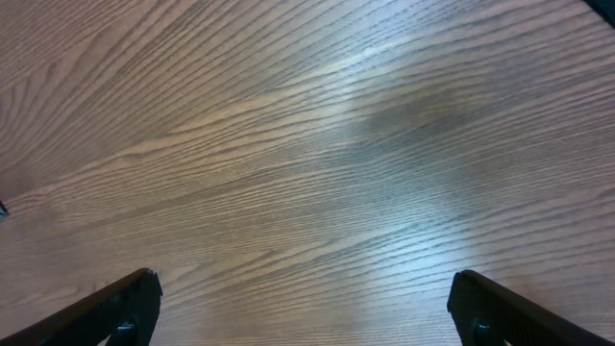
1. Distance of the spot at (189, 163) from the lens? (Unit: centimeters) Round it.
35 cm
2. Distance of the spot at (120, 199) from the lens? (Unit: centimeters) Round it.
40 cm
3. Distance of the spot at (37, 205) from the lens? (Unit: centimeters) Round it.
45 cm
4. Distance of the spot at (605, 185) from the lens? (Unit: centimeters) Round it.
24 cm
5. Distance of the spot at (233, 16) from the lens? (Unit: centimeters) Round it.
28 cm
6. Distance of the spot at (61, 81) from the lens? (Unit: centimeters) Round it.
36 cm
